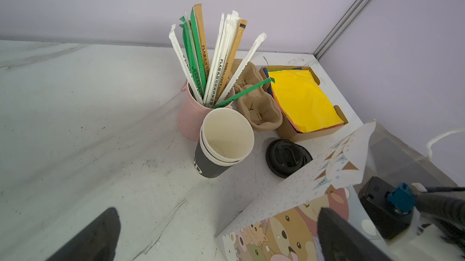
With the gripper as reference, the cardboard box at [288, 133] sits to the right.
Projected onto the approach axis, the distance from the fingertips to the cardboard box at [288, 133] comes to 346mm.
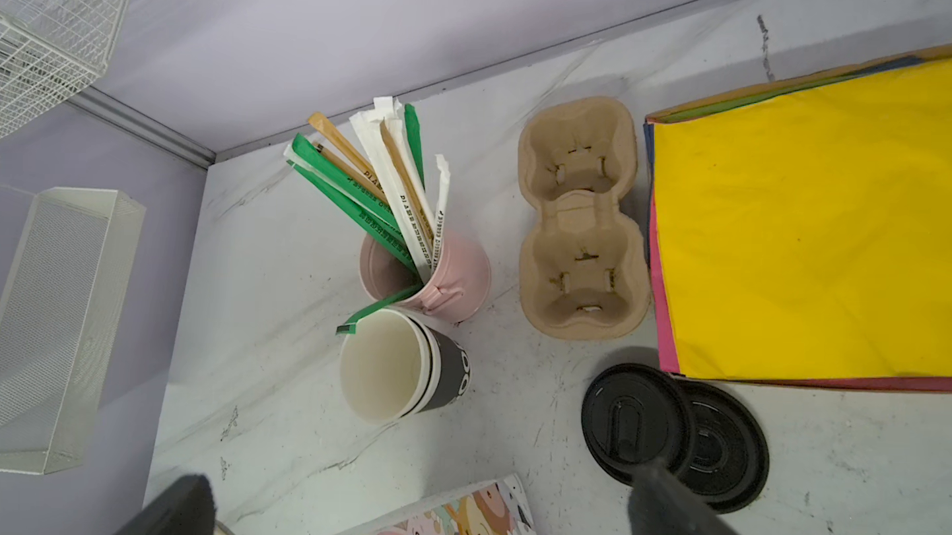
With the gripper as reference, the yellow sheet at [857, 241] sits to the right.
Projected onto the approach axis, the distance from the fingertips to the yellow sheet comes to 208mm.
